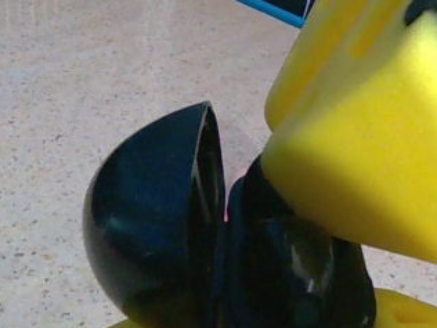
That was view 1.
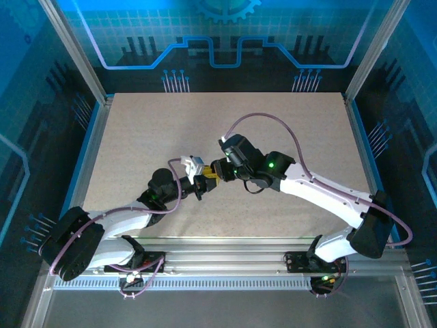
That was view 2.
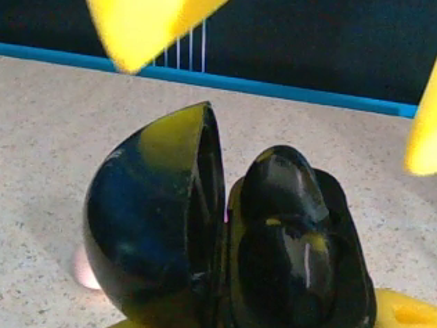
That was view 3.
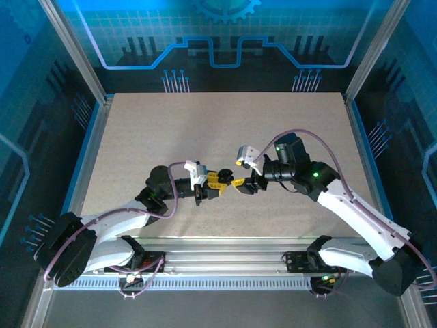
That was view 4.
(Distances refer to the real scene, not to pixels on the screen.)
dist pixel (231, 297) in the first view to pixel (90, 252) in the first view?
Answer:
2 cm
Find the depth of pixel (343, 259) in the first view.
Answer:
8 cm
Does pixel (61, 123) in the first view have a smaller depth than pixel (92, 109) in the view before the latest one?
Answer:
yes
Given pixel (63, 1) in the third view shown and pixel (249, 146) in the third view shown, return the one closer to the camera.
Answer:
pixel (249, 146) in the third view shown
